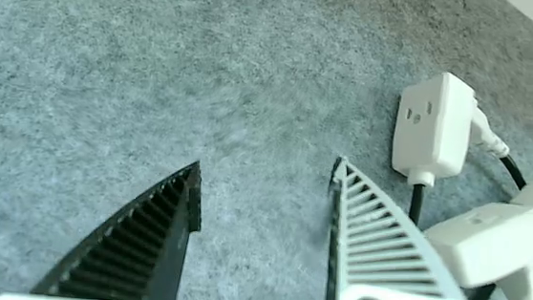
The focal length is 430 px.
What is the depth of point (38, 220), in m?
0.159
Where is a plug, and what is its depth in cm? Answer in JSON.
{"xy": [438, 105], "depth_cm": 21.1}
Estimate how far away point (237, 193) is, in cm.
18.9
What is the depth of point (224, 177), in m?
0.191
